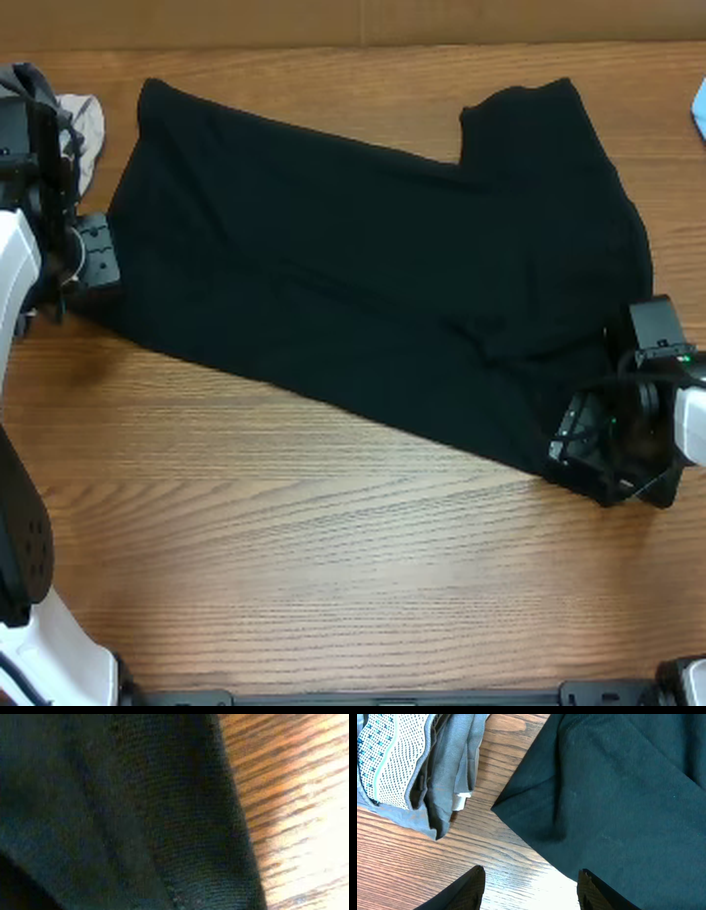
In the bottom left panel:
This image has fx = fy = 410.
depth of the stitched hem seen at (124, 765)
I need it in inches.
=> 3.2in
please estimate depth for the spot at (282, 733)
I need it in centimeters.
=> 8.2cm
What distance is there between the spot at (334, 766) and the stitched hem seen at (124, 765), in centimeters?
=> 4.0cm
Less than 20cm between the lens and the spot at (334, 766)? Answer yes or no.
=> Yes
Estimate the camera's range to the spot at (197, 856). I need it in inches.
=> 3.6in
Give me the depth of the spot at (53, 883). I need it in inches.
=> 3.5in
